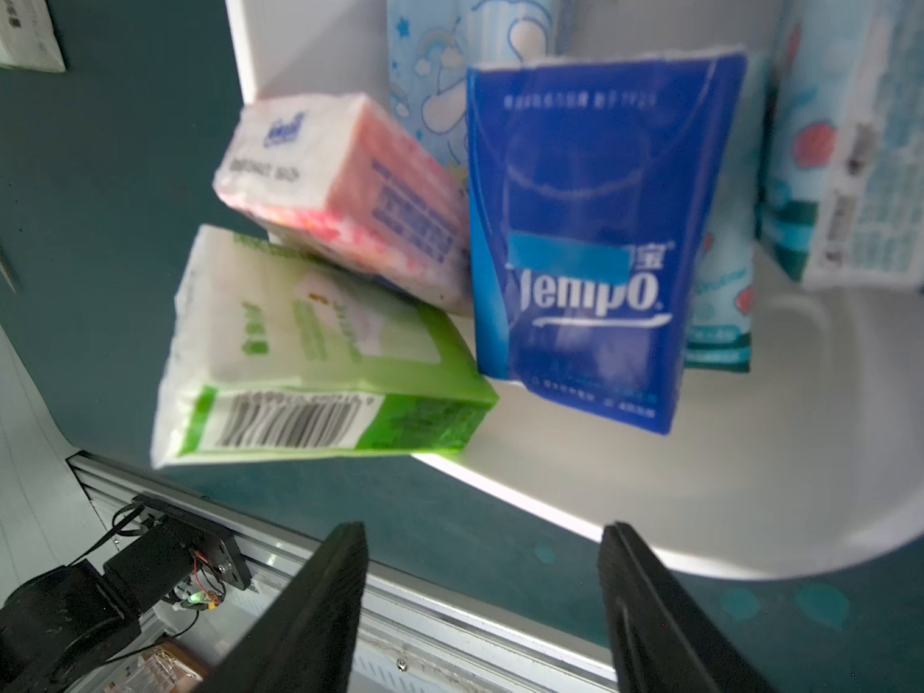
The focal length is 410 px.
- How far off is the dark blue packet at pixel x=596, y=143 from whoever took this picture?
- 3.2 inches
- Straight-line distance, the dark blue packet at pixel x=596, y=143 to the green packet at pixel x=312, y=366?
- 2.8 inches
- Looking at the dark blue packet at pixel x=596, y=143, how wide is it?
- 2.0 inches
